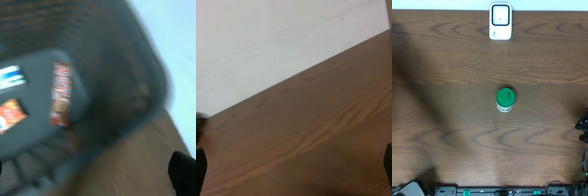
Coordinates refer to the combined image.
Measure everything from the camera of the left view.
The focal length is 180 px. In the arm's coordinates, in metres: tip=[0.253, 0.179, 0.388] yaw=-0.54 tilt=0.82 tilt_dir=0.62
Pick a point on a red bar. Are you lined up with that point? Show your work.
Red bar: at (61, 94)
Going straight down, the gripper lands at: (21, 151)
Error right in the picture ≈ 0.089 m
Error up in the picture ≈ 0.150 m
Picture right, in the arm's axes = (cos(yaw), sin(yaw)) = (cos(-0.54), sin(-0.54)) = (0.858, -0.514)
Picture up, in the arm's axes = (-sin(yaw), cos(yaw)) = (0.514, 0.858)
Move = error right · picture right + error up · picture up = 0.089 · (0.858, -0.514) + 0.150 · (0.514, 0.858) = (0.153, 0.083) m
Target = tip + move = (0.253, 0.179) + (0.153, 0.083) = (0.406, 0.262) m
Distance to move = √(0.153² + 0.083²) = 0.174 m
Lined up (within 0.02 m)? 0.174 ≥ 0.02, so no
